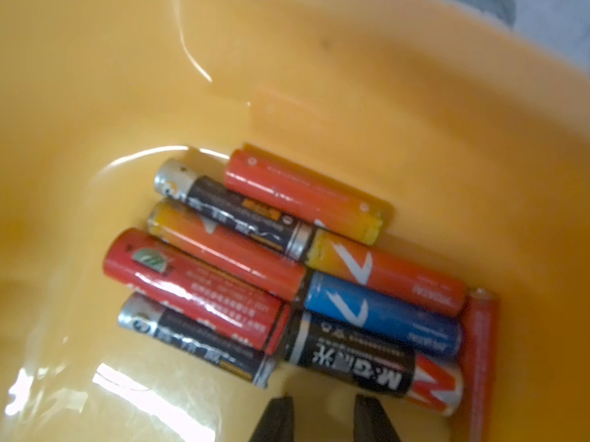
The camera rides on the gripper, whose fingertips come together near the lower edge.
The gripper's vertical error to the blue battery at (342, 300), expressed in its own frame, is 34 mm up.
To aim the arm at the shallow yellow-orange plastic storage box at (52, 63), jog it 59 mm left and 86 mm up.
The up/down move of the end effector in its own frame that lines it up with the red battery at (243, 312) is 31 mm up.
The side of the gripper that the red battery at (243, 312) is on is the left.
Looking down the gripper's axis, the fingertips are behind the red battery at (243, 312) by 5 mm.
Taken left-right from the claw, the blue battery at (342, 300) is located 4 mm right.
